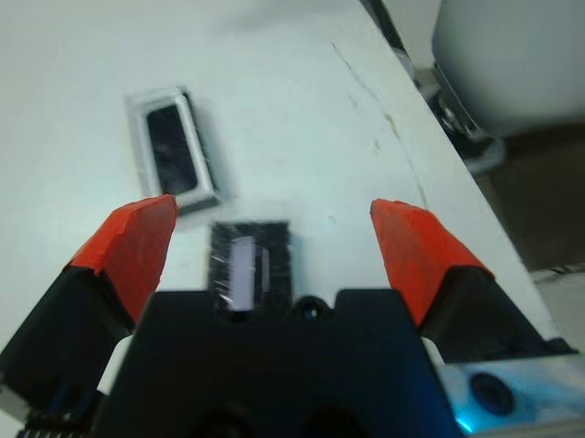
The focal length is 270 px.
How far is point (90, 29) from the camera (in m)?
0.274
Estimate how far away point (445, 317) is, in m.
0.077
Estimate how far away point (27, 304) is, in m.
0.183
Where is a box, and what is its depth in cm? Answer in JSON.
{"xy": [175, 160], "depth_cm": 19.8}
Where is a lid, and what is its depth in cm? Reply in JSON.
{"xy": [249, 270], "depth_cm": 16.6}
